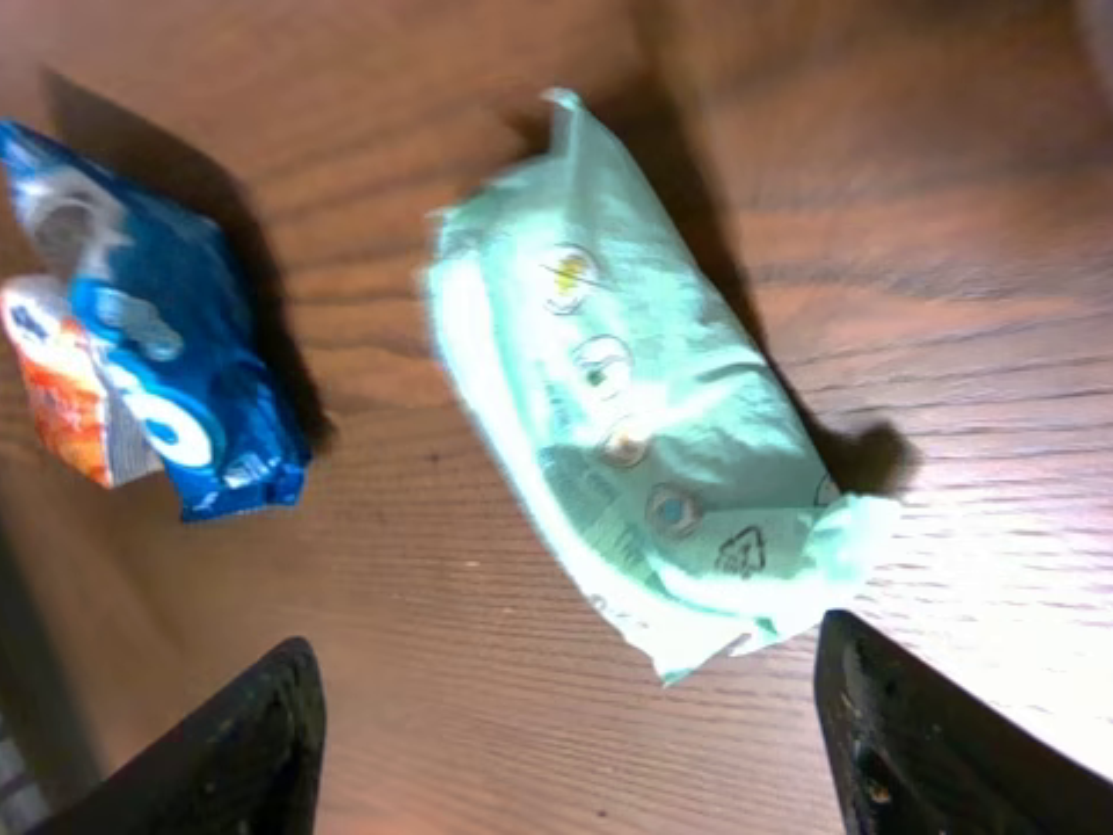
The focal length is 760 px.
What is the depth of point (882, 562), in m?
0.160
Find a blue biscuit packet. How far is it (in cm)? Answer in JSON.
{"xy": [140, 253], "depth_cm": 21.5}
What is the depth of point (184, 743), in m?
0.066
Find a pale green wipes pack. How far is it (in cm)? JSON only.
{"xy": [710, 543], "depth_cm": 14.6}
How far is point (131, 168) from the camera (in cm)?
25.8
